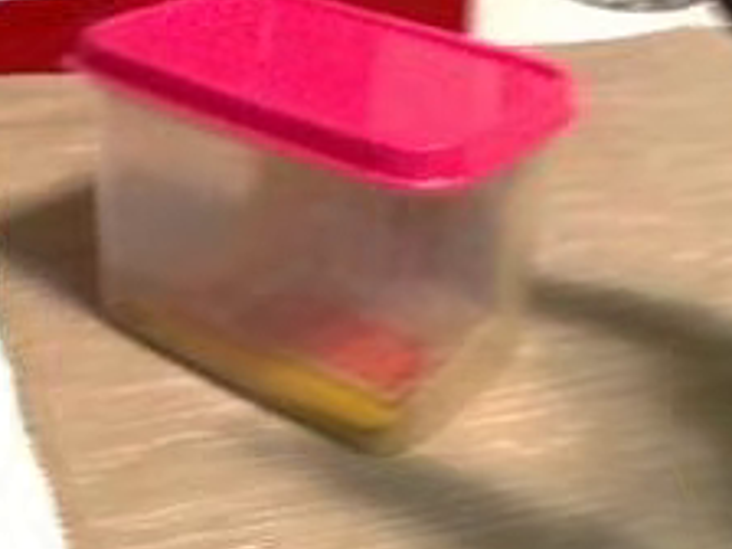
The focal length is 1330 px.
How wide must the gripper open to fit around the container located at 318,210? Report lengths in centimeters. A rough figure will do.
Close to 9 cm.
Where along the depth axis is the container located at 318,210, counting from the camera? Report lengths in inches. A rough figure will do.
Close to 10 in.
